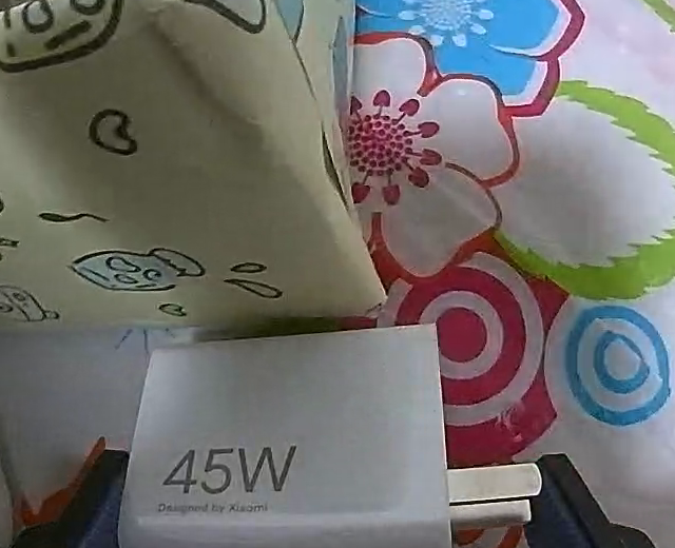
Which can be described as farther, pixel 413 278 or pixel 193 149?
pixel 413 278

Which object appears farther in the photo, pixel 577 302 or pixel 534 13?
pixel 534 13

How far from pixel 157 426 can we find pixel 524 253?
0.090 m

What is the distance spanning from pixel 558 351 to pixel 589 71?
0.266 ft

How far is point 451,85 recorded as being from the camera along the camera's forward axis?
16.8 centimetres

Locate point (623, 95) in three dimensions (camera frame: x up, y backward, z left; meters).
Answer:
(0.049, -0.161, -0.078)

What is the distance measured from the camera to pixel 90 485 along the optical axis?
101 millimetres

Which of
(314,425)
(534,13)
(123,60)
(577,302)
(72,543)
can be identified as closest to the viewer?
(123,60)

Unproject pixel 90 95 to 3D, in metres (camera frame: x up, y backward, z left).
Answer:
(0.019, -0.064, 0.026)

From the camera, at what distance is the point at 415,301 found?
147mm

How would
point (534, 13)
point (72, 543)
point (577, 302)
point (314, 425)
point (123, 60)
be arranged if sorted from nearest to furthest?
point (123, 60) < point (72, 543) < point (314, 425) < point (577, 302) < point (534, 13)

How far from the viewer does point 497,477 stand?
103 mm

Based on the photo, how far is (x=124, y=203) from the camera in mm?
85

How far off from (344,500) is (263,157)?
5.5 cm

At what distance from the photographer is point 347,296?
121 mm

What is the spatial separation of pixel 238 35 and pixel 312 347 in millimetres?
70

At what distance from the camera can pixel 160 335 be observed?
0.491ft

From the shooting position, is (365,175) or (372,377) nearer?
(372,377)

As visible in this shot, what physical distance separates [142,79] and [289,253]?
44 mm

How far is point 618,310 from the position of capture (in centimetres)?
14.0

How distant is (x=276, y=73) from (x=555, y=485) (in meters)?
0.078

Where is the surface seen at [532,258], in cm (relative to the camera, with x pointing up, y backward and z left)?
(0.4, -14.7, -4.6)

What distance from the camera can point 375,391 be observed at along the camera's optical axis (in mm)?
112
